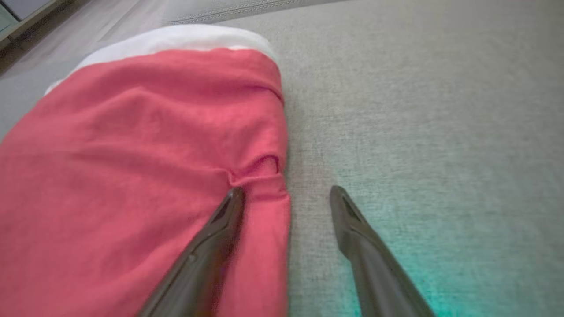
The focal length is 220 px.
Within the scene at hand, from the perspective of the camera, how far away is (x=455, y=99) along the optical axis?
12.5 centimetres

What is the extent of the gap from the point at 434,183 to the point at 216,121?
4.12 inches

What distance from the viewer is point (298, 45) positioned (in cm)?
18.0

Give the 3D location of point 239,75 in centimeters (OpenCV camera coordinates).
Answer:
(-2.1, -4.8, 10.2)

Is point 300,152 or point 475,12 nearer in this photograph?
point 300,152

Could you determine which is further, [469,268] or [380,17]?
[380,17]

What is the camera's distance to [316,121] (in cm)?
12.9

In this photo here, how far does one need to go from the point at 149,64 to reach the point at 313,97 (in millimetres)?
92

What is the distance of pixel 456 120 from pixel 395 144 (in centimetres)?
3.9

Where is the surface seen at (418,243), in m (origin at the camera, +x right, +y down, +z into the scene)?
(0.056, 0.028, 0.088)

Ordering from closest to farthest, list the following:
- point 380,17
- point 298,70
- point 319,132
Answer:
point 319,132, point 298,70, point 380,17

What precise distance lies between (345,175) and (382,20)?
6.65 inches

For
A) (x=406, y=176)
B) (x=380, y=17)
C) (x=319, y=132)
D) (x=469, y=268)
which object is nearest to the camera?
(x=469, y=268)

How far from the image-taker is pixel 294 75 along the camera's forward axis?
0.511ft

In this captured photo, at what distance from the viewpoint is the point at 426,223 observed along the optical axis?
0.300 feet

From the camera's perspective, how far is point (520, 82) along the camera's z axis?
0.13 meters

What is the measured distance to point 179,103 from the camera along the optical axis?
102mm

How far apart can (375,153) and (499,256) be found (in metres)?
0.07

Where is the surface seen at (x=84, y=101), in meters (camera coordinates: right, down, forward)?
(-0.097, -0.037, 0.103)

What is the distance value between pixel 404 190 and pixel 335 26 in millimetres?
169

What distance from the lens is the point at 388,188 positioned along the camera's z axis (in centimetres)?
10.1

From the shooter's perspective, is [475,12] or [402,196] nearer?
[402,196]

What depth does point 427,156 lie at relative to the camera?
107 millimetres
